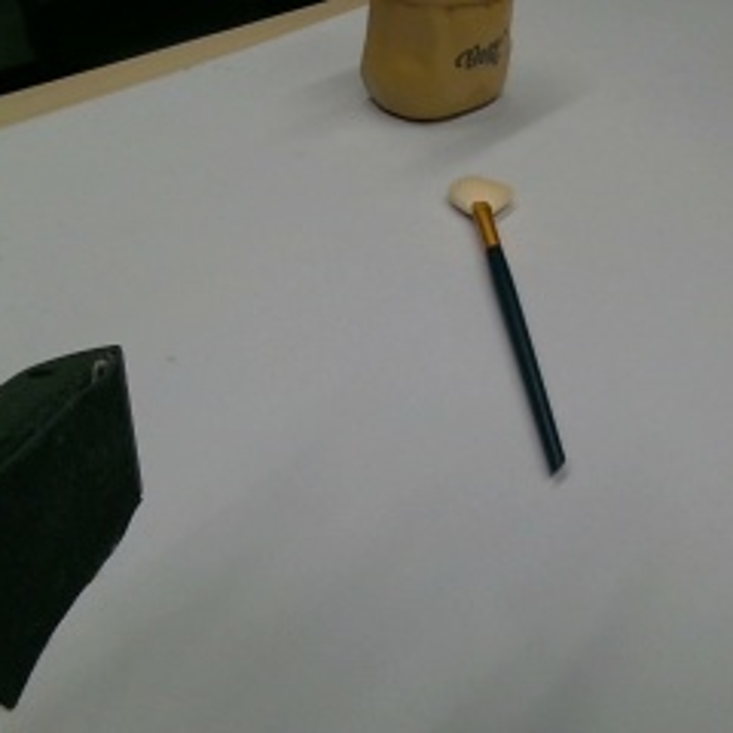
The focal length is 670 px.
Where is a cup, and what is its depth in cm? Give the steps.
Location: (438, 50)
Endpoints: (361, 61), (508, 61)
Span in pixels = 508 - 361 = 147 px
Actual span: about 8.0 cm
Distance from the camera = focal length * actual span / span in pixels = 670 * 8.0 / 147 = 36.5 cm
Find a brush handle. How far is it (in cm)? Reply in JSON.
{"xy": [505, 285], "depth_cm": 25.3}
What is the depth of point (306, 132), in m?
0.357
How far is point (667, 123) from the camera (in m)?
0.368
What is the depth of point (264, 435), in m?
0.206
